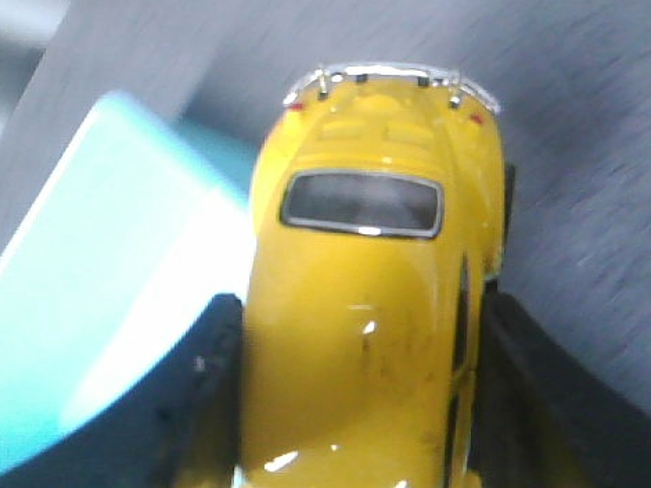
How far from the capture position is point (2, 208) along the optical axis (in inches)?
18.74

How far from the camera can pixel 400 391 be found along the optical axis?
0.099m

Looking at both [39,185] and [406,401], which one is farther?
[39,185]

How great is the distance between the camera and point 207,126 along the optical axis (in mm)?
396

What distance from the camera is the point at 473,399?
0.338ft

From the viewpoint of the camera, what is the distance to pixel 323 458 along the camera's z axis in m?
0.100

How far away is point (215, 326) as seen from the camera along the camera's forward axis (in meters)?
0.101

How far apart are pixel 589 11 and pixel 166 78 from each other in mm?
243

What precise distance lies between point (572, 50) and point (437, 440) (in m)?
0.250

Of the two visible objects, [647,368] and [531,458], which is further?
[647,368]

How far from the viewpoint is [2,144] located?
477 millimetres

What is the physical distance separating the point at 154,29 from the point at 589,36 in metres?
0.256

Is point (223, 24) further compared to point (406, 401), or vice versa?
point (223, 24)

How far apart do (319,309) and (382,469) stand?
24mm

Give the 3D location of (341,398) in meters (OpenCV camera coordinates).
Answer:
(0.002, 0.022, 0.099)

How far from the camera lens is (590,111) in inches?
11.69

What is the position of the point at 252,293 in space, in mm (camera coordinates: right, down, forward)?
(-11, 7, 106)

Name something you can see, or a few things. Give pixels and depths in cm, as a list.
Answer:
- yellow beetle [367,297]: 9.9 cm
- blue box [83,297]: 37.0 cm
